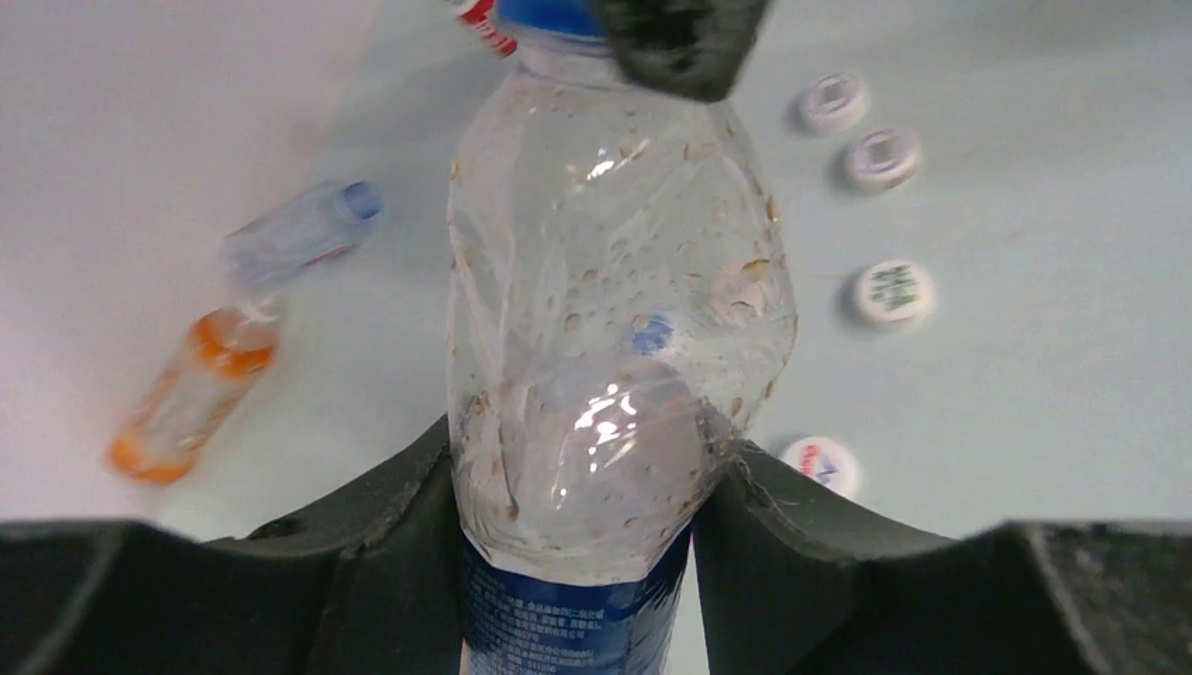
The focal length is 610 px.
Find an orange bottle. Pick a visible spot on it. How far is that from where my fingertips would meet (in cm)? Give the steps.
Where the fingertips would meet: pixel (590, 411), depth: about 14.9 cm
Orange bottle: pixel (225, 352), depth: about 50.3 cm
Forward = object depth - fingertip depth = 50.3 - 14.9 = 35.4 cm
Right of the fingertips: about -31.2 cm
Down from the fingertips: about -0.7 cm
Straight-line distance = sqrt(forward^2 + right^2 + down^2) = sqrt(35.4^2 + (-31.2)^2 + (-0.7)^2) = 47.2 cm
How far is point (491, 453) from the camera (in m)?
0.087
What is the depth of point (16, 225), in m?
0.484
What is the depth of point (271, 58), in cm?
61.1
